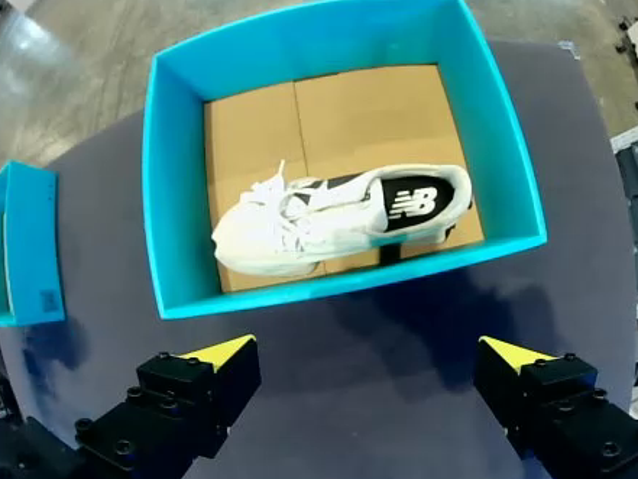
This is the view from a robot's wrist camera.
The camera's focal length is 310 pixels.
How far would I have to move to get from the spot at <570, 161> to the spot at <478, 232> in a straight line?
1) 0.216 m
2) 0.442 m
1
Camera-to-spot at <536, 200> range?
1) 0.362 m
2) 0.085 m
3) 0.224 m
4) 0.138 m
3
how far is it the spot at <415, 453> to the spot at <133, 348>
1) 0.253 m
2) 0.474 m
2
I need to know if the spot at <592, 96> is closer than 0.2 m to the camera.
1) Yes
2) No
2
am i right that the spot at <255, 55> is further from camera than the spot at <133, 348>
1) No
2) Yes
1
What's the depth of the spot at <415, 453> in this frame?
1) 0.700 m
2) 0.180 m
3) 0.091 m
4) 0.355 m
4
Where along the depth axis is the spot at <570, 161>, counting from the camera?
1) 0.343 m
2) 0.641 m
1
